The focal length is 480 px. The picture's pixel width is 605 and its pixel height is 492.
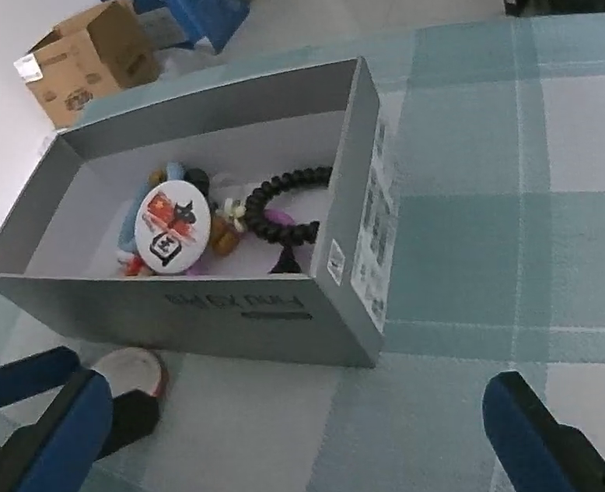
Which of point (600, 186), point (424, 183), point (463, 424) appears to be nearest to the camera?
point (463, 424)

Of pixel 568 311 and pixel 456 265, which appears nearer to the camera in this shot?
pixel 568 311

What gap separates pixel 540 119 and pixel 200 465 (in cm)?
20.9

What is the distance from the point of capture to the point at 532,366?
14.2cm

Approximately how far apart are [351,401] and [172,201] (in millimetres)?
116

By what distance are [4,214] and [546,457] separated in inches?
46.59

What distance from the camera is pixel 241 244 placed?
0.223 meters

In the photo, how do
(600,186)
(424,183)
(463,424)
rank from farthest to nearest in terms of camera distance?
(424,183), (600,186), (463,424)

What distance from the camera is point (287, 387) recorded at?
0.572 feet

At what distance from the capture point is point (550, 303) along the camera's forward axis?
0.151m

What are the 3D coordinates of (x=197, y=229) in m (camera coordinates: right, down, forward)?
(-0.045, -0.007, 0.204)

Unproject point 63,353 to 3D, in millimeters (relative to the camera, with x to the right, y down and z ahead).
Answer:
(-117, 53, 210)

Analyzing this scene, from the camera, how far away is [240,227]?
0.687ft

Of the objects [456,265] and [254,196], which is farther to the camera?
[254,196]

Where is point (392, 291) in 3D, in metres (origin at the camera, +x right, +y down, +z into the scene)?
(0.034, 0.017, 0.181)

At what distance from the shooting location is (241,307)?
0.467ft

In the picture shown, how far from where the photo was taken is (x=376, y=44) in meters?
0.282

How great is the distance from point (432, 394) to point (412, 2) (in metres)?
1.141

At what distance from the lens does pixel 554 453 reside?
74 millimetres

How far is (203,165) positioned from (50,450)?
18.2 centimetres

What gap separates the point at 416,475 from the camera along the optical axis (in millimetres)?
138

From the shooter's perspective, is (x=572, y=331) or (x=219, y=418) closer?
(x=572, y=331)

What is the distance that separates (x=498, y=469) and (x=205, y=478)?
0.105 meters
